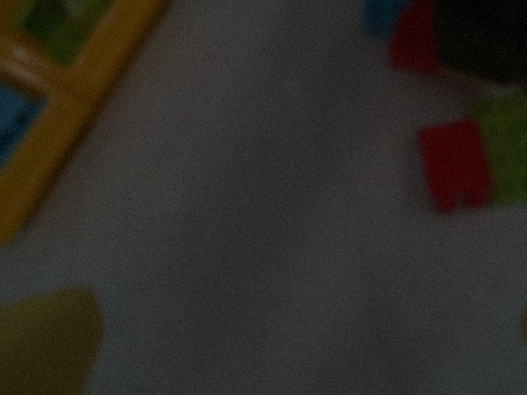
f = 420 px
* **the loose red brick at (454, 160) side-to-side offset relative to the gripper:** Right 8 cm.
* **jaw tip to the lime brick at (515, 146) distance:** 19 cm.
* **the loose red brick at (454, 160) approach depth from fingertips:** 13 cm.
